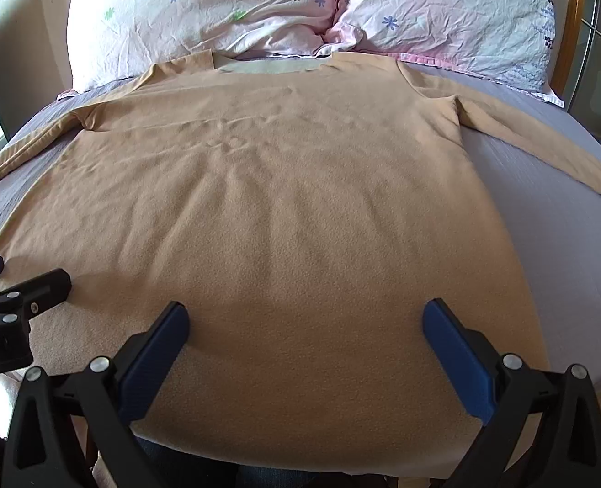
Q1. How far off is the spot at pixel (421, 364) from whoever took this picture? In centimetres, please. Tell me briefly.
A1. The depth of the spot at pixel (421, 364) is 9.9 cm.

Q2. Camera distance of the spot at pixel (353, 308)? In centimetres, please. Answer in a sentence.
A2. In this image, the depth of the spot at pixel (353, 308) is roughly 11.6 cm.

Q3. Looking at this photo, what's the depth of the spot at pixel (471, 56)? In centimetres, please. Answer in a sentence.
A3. The distance between the lens and the spot at pixel (471, 56) is 32.3 cm.

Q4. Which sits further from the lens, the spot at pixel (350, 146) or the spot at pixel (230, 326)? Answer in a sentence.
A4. Of the spot at pixel (230, 326) and the spot at pixel (350, 146), the more distant from the viewpoint is the spot at pixel (350, 146).

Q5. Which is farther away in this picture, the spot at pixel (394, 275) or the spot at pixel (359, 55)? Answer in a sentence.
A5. Between the spot at pixel (394, 275) and the spot at pixel (359, 55), the object deeper in the scene is the spot at pixel (359, 55).

